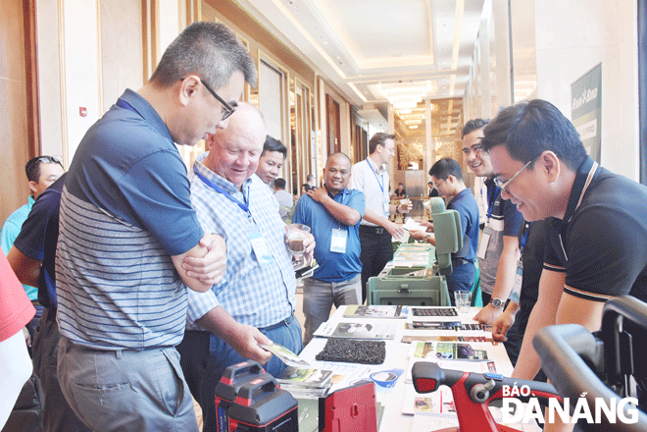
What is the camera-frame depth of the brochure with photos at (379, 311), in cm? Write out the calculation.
Opposite edges: (344, 312), (408, 312)
True span parallel to the image plane ≈ 34.9 cm
Span in the image = 408 − 344 = 64 px
Focal length ≈ 440 px
Depth = focal length × true span ÷ span in the image = 440 × 34.9 ÷ 64 = 239.9 cm
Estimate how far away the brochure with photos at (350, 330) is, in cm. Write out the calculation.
Opposite edges: (316, 330), (395, 330)
True span parallel to the image plane ≈ 37.0 cm
Span in the image = 395 − 316 = 79 px
Depth = focal length × true span ÷ span in the image = 440 × 37.0 ÷ 79 = 206.1 cm
